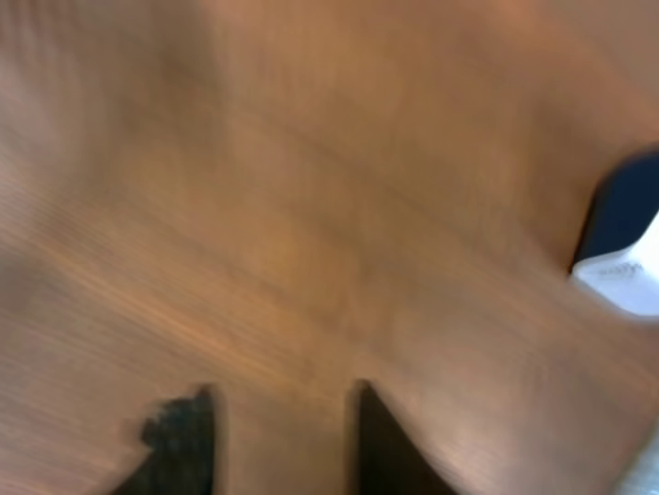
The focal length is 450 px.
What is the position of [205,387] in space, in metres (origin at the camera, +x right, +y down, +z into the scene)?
(-0.069, 0.077, 0.242)

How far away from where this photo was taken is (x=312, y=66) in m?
0.300

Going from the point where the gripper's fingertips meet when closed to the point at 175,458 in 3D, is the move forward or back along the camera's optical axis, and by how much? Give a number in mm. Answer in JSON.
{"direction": "back", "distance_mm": 31}

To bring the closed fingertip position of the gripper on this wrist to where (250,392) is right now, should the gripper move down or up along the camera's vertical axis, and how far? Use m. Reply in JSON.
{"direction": "down", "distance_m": 0.049}

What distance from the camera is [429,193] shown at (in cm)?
32.5

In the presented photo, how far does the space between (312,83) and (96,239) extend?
170mm

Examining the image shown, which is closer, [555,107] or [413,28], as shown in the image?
[413,28]

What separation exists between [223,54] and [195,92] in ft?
0.109

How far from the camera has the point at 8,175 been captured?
0.215m

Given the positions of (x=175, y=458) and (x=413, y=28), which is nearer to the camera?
(x=175, y=458)

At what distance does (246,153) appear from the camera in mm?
272

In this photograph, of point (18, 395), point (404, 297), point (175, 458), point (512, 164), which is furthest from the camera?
point (512, 164)

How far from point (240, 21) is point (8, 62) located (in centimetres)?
13.8

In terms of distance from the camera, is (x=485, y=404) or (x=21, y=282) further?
(x=485, y=404)

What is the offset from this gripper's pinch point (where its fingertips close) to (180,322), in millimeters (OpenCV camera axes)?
(-73, 7, 146)

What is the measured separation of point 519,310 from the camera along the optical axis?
344 millimetres

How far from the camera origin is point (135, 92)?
0.248 m

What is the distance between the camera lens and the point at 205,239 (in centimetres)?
25.3

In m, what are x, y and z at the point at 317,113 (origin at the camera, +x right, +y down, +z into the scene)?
(-0.008, -0.089, 0.297)

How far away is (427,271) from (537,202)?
122mm

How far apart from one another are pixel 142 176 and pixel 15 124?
0.069m

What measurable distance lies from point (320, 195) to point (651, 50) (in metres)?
0.343

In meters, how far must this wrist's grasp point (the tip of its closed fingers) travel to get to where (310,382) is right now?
0.180

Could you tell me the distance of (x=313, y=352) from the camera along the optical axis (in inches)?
10.70

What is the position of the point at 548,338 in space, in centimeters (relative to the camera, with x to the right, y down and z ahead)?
(16.5, 6.9, 35.2)

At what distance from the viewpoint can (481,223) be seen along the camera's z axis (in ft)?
1.117

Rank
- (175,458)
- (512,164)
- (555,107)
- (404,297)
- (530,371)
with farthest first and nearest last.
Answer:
1. (555,107)
2. (512,164)
3. (530,371)
4. (404,297)
5. (175,458)
